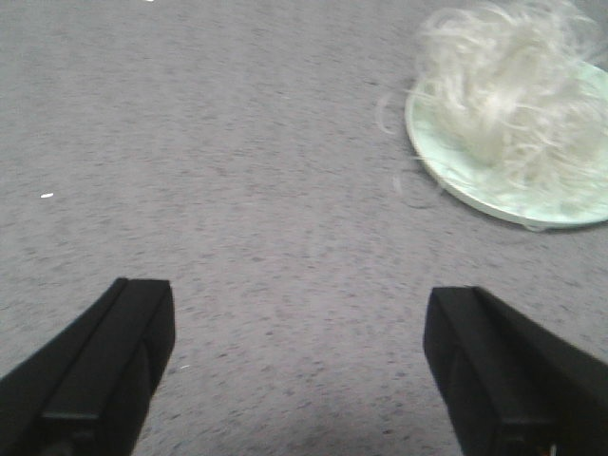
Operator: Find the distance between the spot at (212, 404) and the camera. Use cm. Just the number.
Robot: 25.5
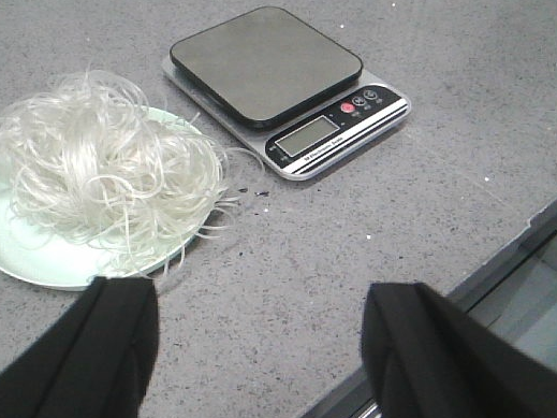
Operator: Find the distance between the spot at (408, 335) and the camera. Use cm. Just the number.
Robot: 9.5
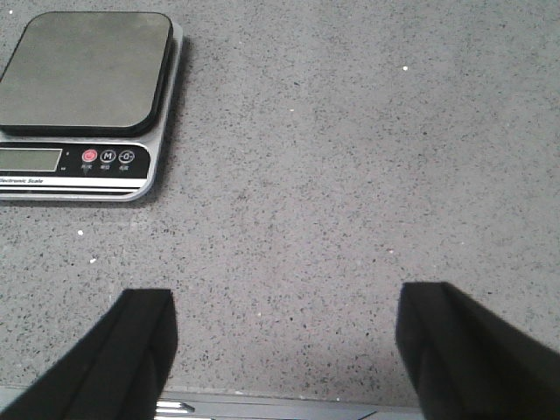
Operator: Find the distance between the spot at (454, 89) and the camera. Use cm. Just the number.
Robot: 40.6
